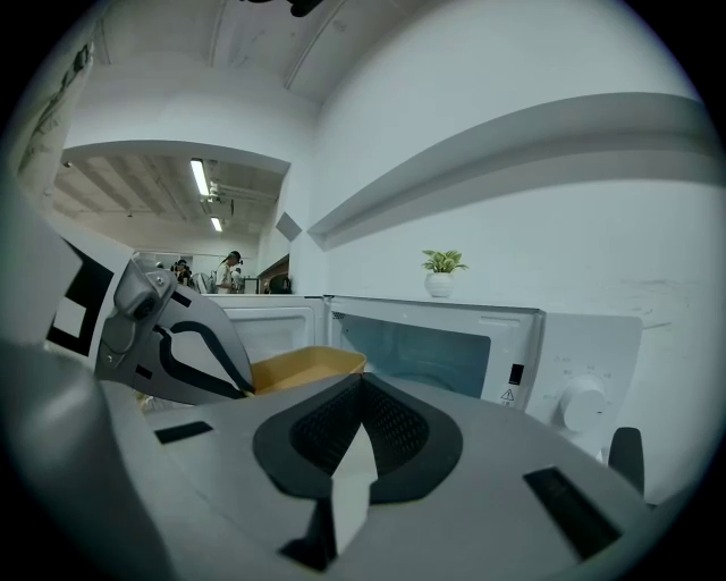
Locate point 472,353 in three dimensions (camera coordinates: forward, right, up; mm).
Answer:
(370, 276, -162)

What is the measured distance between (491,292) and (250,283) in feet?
16.52

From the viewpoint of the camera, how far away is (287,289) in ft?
4.72

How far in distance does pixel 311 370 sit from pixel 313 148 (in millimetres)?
1907

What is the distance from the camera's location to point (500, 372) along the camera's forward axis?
13.8 centimetres

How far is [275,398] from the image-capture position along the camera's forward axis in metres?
0.07

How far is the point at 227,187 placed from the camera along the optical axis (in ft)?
8.37

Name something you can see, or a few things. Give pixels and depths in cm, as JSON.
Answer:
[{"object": "container", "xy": [304, 364], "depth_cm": 24.0}, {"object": "microwave", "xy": [438, 346], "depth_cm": 44.6}]

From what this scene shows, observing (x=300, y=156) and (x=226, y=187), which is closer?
(x=300, y=156)

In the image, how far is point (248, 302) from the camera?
0.851ft

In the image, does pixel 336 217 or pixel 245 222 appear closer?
pixel 336 217

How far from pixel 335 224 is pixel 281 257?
148.8 cm

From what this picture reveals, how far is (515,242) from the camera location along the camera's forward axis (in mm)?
390

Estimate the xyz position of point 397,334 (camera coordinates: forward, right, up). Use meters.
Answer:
(0.528, 0.113, -0.145)

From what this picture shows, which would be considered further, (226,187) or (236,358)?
(226,187)

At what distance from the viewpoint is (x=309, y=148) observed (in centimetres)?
135.4

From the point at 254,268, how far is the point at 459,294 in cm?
542.4

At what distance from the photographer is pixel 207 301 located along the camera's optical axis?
0.369 ft
